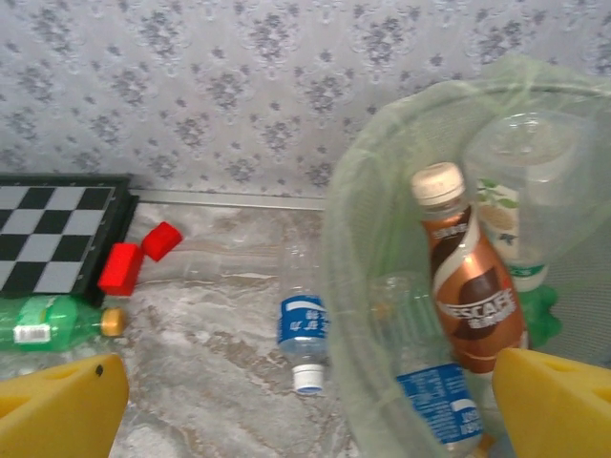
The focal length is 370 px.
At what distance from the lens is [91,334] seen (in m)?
0.406

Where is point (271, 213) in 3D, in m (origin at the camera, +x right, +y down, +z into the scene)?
(-0.051, -0.023, 0.537)

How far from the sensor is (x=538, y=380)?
7.7 centimetres

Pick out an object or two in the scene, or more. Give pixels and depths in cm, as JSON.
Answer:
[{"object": "bin", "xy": [355, 286], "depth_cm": 15.2}]

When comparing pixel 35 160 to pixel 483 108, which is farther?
pixel 35 160

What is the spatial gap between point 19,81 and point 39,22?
9.7 cm

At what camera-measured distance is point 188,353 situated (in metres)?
0.419

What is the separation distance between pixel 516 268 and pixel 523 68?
14.1cm

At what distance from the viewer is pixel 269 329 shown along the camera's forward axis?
0.435 m

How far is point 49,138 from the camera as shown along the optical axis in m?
0.517

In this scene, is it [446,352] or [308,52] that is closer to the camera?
[446,352]

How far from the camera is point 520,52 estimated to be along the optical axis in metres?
0.375

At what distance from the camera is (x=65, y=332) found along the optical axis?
0.389m

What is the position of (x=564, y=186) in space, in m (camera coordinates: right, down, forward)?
(0.167, -0.028, 0.238)

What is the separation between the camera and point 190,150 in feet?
1.694

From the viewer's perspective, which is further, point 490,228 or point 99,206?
point 99,206

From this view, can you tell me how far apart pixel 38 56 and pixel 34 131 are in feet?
0.424

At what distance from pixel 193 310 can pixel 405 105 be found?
1.142 ft
